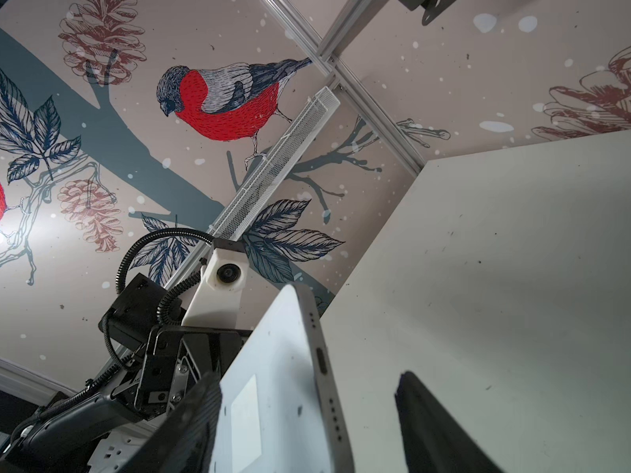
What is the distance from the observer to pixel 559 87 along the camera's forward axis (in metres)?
0.437

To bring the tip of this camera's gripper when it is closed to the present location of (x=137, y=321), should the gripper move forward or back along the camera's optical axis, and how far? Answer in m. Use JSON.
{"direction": "forward", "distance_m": 0.184}

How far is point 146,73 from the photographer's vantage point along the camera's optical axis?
60.1 centimetres

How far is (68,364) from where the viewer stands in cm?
62.4

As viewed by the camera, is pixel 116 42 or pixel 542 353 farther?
pixel 116 42

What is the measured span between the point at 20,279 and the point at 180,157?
0.430 m

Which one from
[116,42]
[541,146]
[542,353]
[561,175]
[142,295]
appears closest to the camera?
[142,295]

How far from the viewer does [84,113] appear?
22.63 inches

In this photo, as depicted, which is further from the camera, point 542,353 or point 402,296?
point 402,296

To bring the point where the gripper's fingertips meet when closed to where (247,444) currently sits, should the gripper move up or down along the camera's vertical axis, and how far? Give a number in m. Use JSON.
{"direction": "down", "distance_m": 0.037}

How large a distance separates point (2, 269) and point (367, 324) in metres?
0.806

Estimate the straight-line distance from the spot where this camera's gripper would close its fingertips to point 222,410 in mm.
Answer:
92

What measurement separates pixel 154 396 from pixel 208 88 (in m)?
0.643

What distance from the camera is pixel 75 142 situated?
0.576m

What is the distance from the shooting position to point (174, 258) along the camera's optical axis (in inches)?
26.43

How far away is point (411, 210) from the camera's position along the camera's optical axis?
711 millimetres

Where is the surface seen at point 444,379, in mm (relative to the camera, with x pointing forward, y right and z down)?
(399, 189, 197)

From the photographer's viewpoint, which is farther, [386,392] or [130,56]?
[130,56]

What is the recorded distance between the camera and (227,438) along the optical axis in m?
0.140

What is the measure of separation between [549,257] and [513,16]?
34.1 cm

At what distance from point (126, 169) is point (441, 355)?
29.34 inches

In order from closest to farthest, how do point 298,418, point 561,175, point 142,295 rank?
point 298,418
point 142,295
point 561,175

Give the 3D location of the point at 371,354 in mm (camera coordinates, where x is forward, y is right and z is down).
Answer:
(531, 110, 217)

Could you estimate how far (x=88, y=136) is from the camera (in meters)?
0.582

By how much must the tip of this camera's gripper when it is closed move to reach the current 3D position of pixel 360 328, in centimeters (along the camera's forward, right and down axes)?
(50.2, 10.3, 14.1)

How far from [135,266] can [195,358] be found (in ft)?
1.846

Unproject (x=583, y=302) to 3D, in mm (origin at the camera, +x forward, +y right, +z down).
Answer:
(328, 322, 74)
